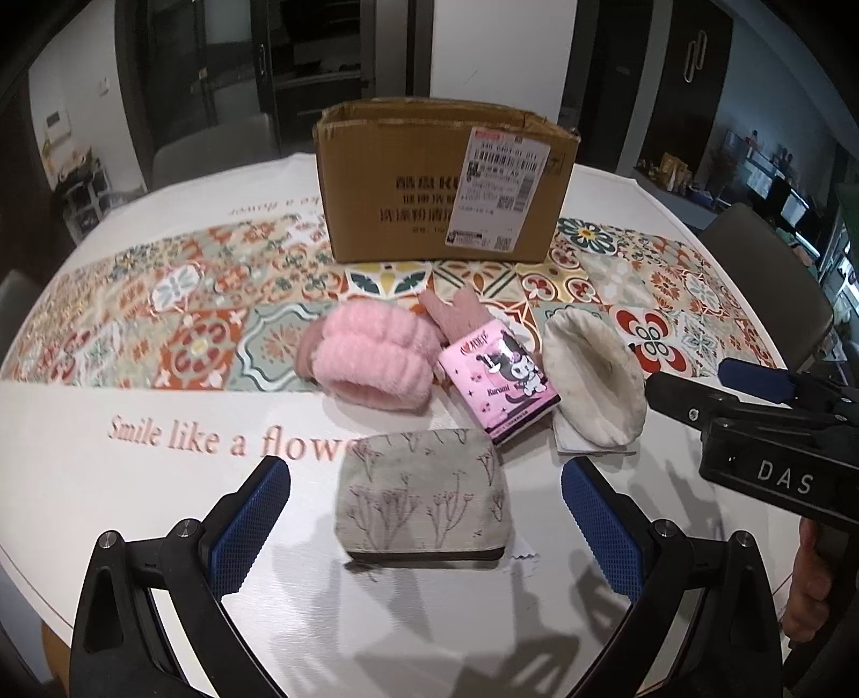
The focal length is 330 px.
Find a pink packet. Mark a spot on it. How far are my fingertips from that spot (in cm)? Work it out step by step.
Where the fingertips would meet: pixel (425, 451), depth ≈ 13.1 cm
Pink packet: pixel (496, 376), depth ≈ 20.2 cm
Ahead = object depth - fingertip depth = 20.2 - 13.1 = 7.1 cm
Right of the fingertips ≈ 4.4 cm
Down from the fingertips ≈ -2.8 cm
Total distance = √(ahead² + right² + down²) = √(7.1² + 4.4² + (-2.8)²) = 8.8 cm
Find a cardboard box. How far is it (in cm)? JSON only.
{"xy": [392, 163], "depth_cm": 24.0}
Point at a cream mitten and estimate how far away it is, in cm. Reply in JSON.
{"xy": [597, 376], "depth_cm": 20.3}
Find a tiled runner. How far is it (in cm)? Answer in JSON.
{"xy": [213, 308], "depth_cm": 28.9}
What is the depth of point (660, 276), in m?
0.360
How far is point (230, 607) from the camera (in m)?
0.140
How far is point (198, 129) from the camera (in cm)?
106.2
